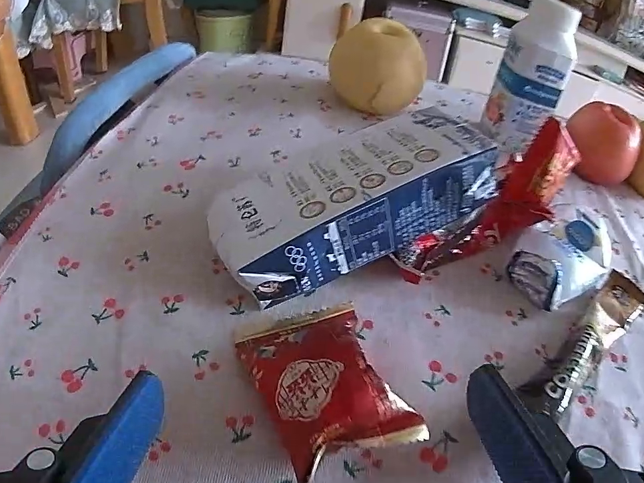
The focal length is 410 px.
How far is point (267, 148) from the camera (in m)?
0.270
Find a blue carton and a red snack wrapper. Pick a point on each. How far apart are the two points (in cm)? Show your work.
Blue carton: at (352, 200), depth ~ 16.5 cm
Red snack wrapper: at (326, 399), depth ~ 12.7 cm
Offset in the image plane ~ 7.0 cm
Depth offset = 16.5 - 12.7 = 3.8 cm
Straight-line distance = sqrt(offset in the image plane**2 + depth offset**2) = sqrt(7.0**2 + 3.8**2) = 8.0 cm
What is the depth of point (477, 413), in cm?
10.1
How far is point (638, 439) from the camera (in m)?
0.143
